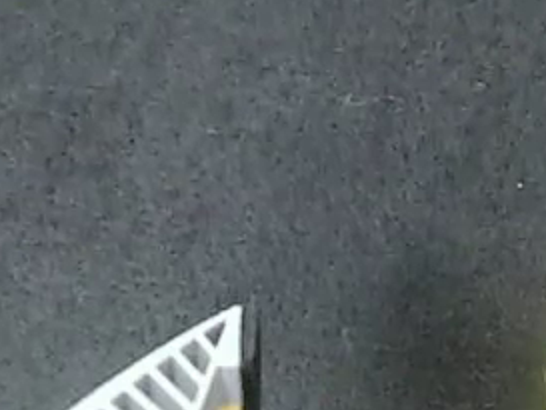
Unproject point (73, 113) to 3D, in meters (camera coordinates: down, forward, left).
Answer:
(-0.017, 0.165, 0.036)

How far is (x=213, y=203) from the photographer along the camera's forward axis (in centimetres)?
16.1

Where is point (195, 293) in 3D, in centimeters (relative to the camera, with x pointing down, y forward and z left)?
(1.6, 16.1, 1.4)

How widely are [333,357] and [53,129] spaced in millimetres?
65

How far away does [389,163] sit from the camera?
0.159 meters

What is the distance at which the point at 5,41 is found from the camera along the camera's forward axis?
0.548 feet

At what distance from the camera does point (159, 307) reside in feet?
0.529

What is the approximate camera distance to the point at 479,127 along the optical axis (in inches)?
6.20

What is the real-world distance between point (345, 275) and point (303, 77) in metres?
0.036

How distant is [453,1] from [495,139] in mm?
25

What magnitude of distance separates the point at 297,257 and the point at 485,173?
3.6 centimetres

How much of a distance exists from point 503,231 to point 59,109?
0.268ft

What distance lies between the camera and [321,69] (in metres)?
0.161

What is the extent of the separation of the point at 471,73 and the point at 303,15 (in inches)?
1.24

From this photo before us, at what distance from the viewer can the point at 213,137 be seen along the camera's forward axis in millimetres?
162

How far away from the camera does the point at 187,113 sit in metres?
0.163

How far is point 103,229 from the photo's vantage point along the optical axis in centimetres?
16.3

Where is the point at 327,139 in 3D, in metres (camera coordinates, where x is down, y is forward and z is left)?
(-0.012, 0.160, -0.010)
